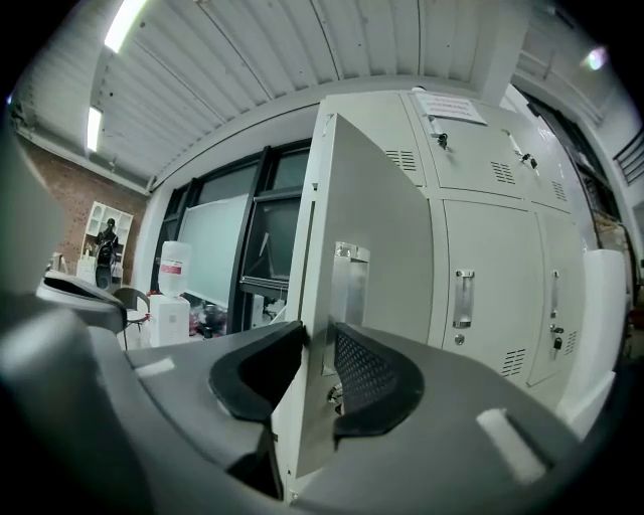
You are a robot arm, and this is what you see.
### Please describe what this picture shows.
A wide-angle view from a gripper shows its dark jaws near an open door of a pale metal locker cabinet, with windows, a water dispenser and a brick wall in the background.

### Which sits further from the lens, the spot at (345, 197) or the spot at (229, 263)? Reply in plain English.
Comparing the spot at (345, 197) and the spot at (229, 263), the more distant object is the spot at (229, 263).

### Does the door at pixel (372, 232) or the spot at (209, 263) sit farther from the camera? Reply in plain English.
Of the two, the door at pixel (372, 232) and the spot at (209, 263), the farther is the spot at (209, 263).

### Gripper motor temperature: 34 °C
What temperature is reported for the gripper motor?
The reported gripper motor temperature is 34 °C.

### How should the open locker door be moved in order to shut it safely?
Swing it gently on its hinges.

